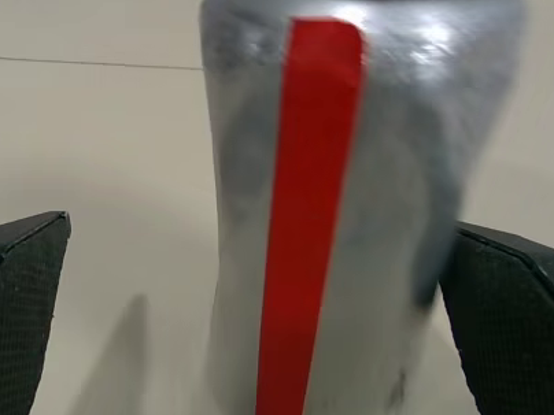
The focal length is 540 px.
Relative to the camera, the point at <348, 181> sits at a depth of 2.9 inches.
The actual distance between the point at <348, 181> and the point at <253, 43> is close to 0.9 inches.
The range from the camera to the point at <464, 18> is 3.1 inches.
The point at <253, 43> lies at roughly 2.7 inches from the camera.
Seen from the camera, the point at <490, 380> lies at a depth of 3.2 inches.
